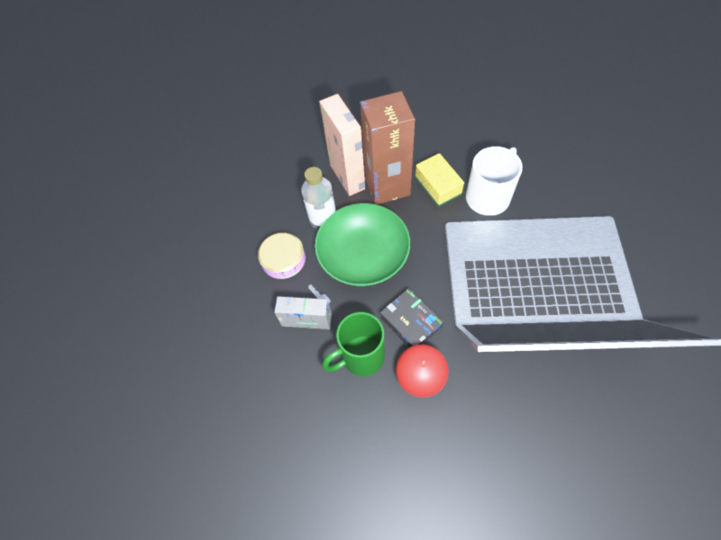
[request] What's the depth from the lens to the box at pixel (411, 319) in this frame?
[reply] about 84.2 centimetres
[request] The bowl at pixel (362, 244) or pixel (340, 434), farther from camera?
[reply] the bowl at pixel (362, 244)
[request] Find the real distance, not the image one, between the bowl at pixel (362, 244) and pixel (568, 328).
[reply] about 39.2 centimetres
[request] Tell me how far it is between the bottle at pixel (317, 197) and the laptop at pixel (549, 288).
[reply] about 44.3 centimetres
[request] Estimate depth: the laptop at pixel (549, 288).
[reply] about 87.1 centimetres
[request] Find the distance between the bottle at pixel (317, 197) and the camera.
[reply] about 87.7 centimetres
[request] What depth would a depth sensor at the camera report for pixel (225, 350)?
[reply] about 86.4 centimetres
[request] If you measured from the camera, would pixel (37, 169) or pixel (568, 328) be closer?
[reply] pixel (568, 328)
